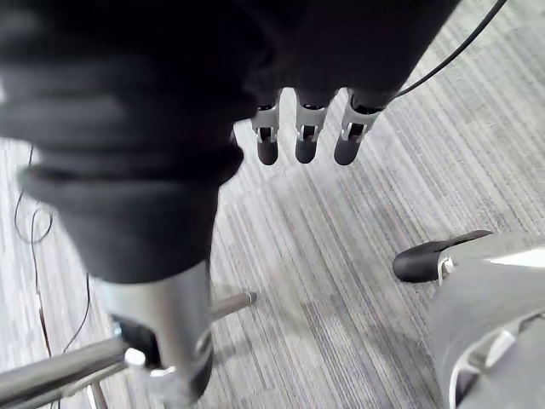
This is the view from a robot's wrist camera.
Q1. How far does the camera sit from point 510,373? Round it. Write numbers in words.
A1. Sixteen centimetres

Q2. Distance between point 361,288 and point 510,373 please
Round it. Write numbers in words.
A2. Forty centimetres

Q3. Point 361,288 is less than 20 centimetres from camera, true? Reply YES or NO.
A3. NO

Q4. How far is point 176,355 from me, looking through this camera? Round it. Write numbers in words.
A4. Ten centimetres

